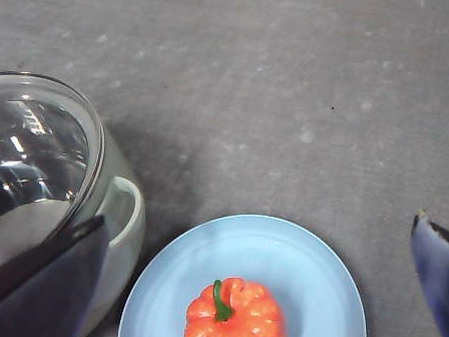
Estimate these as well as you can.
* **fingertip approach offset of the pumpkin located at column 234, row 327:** 14.6 centimetres
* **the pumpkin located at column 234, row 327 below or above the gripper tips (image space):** Below
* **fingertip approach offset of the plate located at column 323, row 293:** 20.8 centimetres
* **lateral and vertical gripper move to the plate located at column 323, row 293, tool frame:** Right: 5.6 centimetres, down: 19.8 centimetres
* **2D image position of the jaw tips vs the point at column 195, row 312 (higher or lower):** Higher
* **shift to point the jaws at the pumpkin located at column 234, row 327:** Left: 1.9 centimetres, down: 17.7 centimetres
